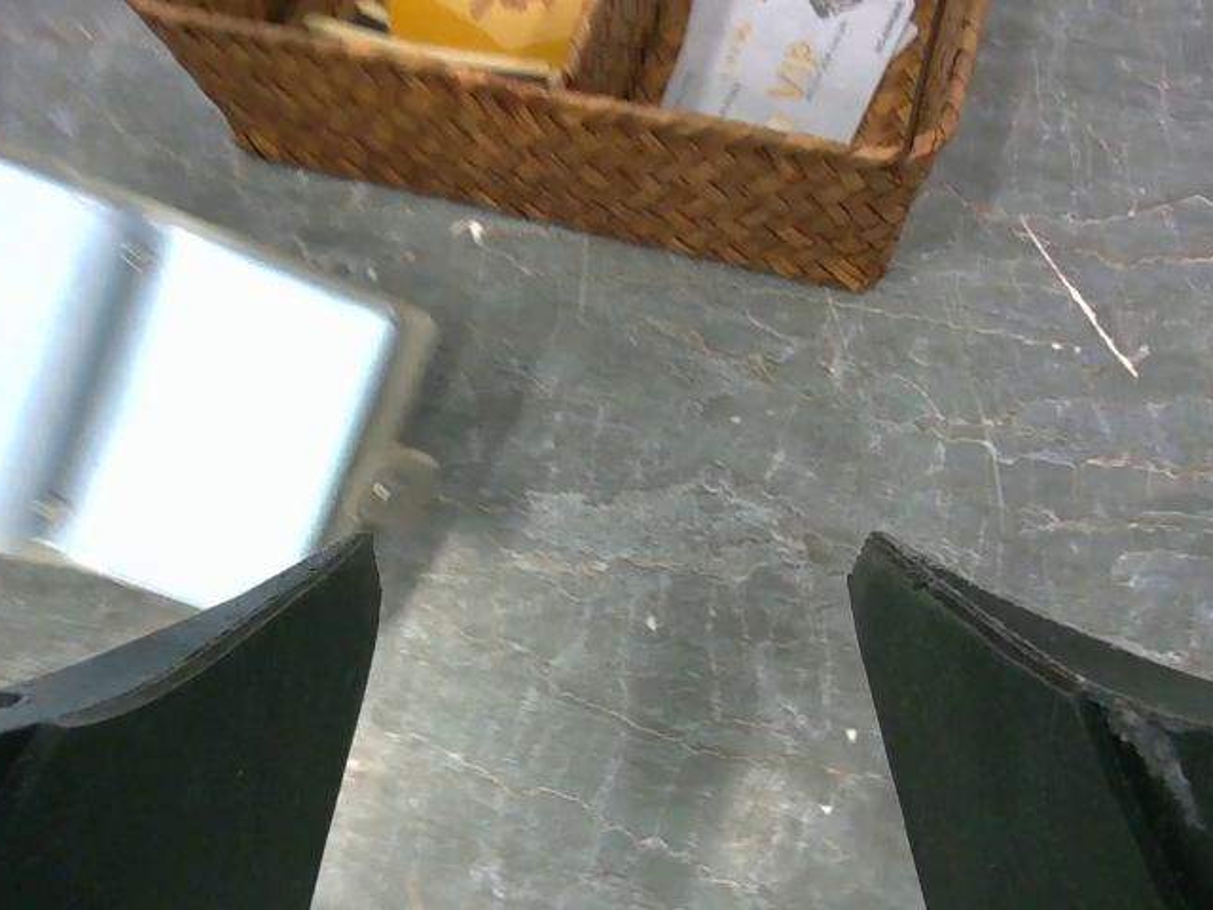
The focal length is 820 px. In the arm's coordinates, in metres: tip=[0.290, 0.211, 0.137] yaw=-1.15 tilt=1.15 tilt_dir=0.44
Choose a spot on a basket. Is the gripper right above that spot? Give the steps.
Basket: pixel (770, 200)
Where the gripper would land: (641, 607)
Error right in the image ≈ 0.042 m
Error up in the image ≈ 0.119 m
Image right, in the arm's axes = (cos(yaw), sin(yaw)) = (cos(-1.15), sin(-1.15)) = (0.408, -0.913)
Image up, in the arm's axes = (-sin(yaw), cos(yaw)) = (0.913, 0.408)
Move = error right · image right + error up · image up = 0.042 · (0.408, -0.913) + 0.119 · (0.913, 0.408) = (0.126, 0.010) m
Target = tip + move = (0.290, 0.211) + (0.126, 0.010) = (0.416, 0.221) m
Distance to move = √(0.126² + 0.010²) = 0.126 m
Lined up (within 0.02 m)? 0.126 ≥ 0.02, so no
